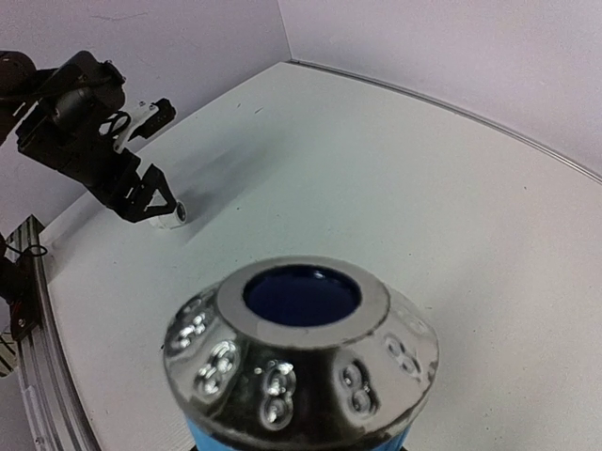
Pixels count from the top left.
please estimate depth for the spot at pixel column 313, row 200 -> 42.5 centimetres
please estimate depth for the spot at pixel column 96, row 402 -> 30.0 centimetres
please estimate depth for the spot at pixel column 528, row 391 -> 21.9 centimetres
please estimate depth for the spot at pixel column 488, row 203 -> 35.9 centimetres
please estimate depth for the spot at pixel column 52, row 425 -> 27.5 centimetres
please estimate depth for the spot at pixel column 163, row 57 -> 57.9 centimetres
